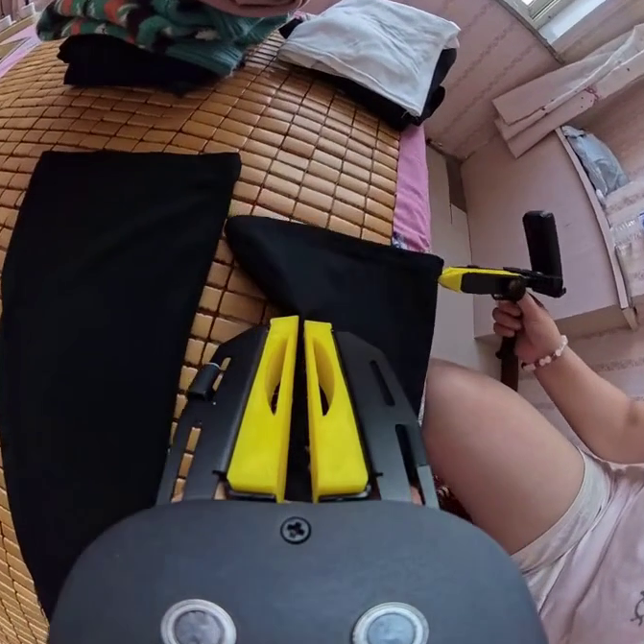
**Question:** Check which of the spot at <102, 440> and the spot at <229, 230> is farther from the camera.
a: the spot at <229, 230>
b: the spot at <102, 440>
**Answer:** a: the spot at <229, 230>

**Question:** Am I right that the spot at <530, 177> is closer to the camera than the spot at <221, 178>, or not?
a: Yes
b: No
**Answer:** b: No

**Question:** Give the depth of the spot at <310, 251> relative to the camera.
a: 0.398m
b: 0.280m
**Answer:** b: 0.280m

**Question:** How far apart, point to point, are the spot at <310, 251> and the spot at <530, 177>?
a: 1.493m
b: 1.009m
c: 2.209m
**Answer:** a: 1.493m

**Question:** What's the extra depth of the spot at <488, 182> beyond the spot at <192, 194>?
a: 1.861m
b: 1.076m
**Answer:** b: 1.076m

